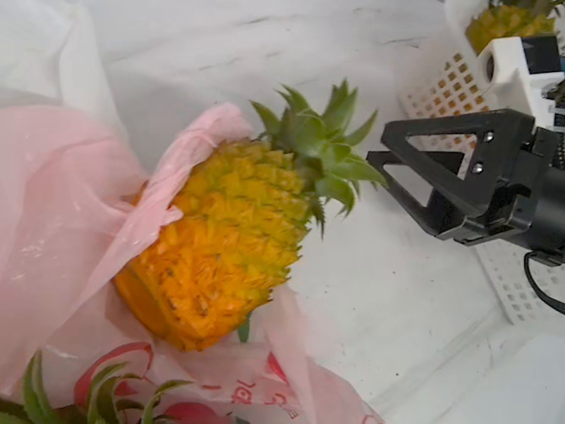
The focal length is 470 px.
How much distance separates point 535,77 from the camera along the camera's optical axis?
1.207 feet

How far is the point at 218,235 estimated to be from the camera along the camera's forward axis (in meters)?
0.253

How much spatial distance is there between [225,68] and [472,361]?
0.351 metres

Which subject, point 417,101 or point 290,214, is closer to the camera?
point 290,214

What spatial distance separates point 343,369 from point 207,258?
18.9cm

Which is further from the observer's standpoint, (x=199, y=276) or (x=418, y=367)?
(x=418, y=367)

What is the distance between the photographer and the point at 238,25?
17.45 inches

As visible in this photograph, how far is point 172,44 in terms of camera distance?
0.390 meters

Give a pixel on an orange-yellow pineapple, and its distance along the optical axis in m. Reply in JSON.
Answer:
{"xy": [221, 248], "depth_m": 0.254}

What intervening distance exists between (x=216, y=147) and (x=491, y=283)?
0.390m

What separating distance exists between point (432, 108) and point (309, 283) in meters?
0.217

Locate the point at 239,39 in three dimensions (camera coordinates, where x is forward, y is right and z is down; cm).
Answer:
(43.9, -4.2, -14.9)

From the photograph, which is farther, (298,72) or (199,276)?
(298,72)

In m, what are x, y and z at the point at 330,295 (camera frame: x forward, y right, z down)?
(0.408, 0.037, 0.065)

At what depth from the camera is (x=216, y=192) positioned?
255mm

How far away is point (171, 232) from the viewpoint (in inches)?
9.89

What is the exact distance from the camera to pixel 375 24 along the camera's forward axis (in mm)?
575

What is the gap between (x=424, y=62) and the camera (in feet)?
1.598
